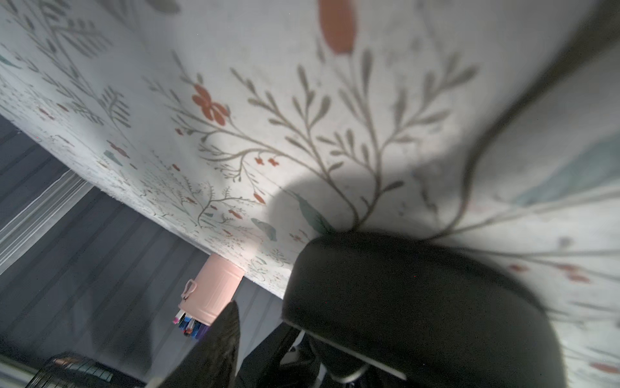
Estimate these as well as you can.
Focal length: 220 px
The depth gap between the point at <436, 247> and the farther point at <130, 118> is 33 millimetres.
The depth gap between the point at <56, 33> and the farther point at <141, 248> is 502 millimetres.
The depth gap between the point at <139, 141> and the farther point at <71, 265> is 387 millimetres.
The camera sees the point at <257, 208> at a depth of 125 millimetres.
